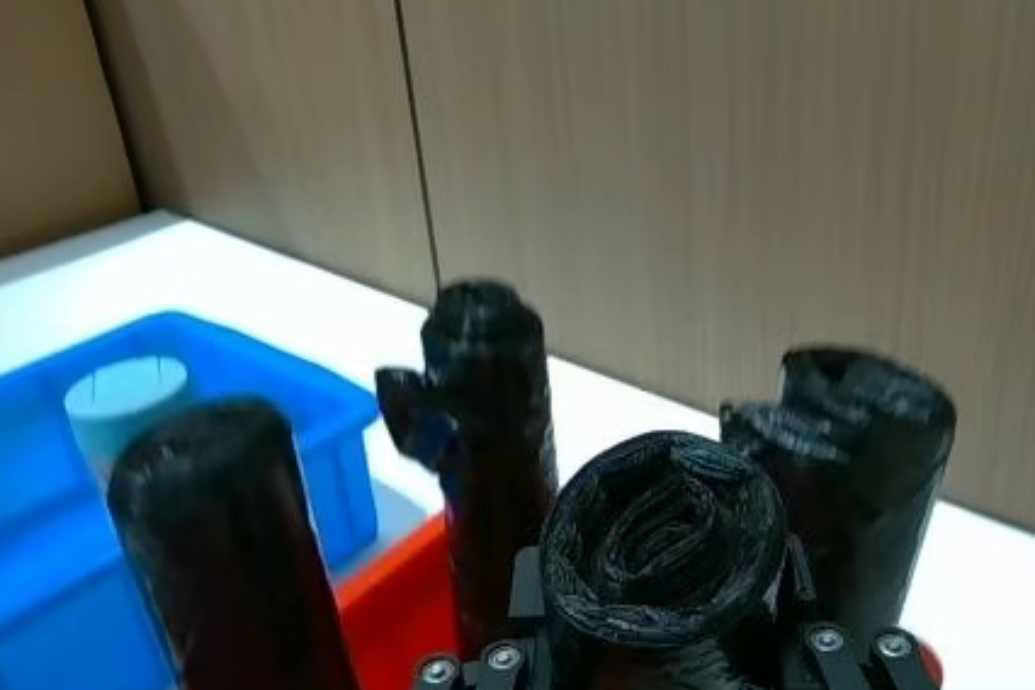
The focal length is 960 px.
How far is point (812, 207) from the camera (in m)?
0.446
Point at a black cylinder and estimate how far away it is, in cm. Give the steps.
Location: (666, 540)
Opposite edges: (546, 612), (777, 603)
Span in the image = sqrt((777 - 546)**2 + (612 - 603)**2) = 231 px
Physical span ~ 3.3 cm
Depth = focal length * physical span / span in the image = 960 * 3.3 / 231 = 13.7 cm
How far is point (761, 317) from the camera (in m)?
0.490
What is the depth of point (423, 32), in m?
0.573
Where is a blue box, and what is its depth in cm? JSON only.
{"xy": [13, 645], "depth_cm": 31.2}
